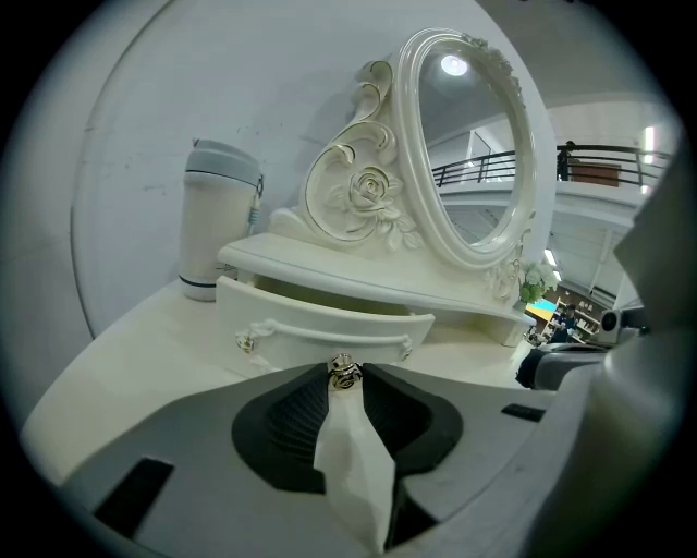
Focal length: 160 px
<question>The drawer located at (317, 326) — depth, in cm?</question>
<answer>10.7 centimetres</answer>
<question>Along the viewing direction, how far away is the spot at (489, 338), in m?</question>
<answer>0.339 metres</answer>
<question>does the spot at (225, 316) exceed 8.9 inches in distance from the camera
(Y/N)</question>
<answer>N</answer>
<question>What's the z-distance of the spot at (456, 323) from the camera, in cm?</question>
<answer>36.2 centimetres</answer>
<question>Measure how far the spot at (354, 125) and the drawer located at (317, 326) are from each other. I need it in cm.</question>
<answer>25.8 centimetres</answer>
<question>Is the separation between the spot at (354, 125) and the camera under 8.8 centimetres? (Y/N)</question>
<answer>N</answer>
